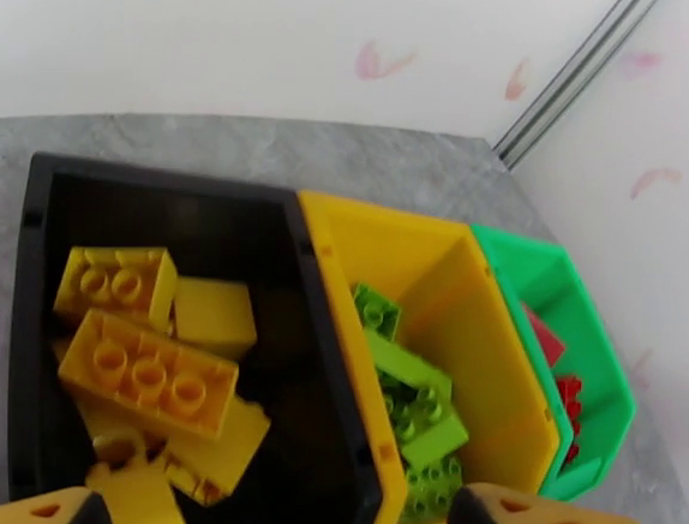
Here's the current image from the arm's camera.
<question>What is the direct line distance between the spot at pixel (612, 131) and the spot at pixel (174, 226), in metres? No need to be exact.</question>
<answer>0.56 m.</answer>
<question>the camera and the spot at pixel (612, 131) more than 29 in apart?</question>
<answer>No.</answer>
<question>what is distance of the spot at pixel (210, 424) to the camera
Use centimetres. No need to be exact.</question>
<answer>18 cm.</answer>
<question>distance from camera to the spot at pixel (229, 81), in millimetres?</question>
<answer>343 mm.</answer>
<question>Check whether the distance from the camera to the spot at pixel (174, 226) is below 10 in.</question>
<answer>Yes.</answer>
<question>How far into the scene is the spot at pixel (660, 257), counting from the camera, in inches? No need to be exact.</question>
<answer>21 in.</answer>
